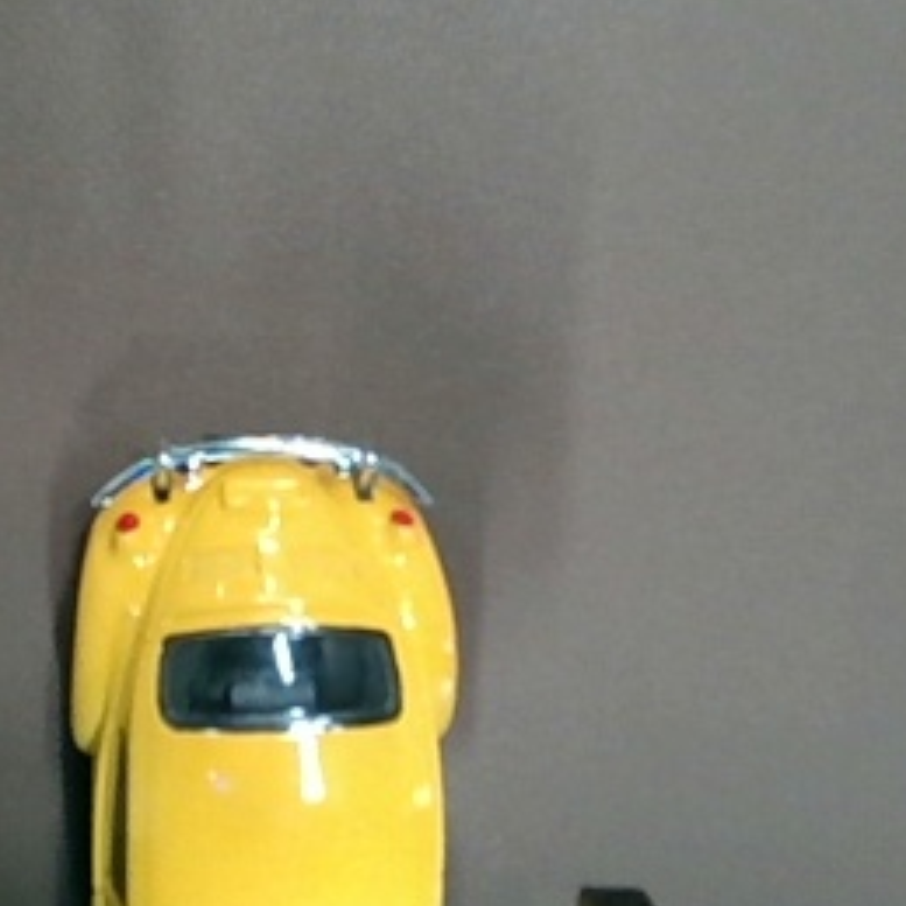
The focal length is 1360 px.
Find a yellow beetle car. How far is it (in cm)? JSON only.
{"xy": [267, 645], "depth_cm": 14.7}
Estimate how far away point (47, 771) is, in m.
0.174
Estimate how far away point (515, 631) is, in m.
0.179
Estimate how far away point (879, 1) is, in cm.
17.4
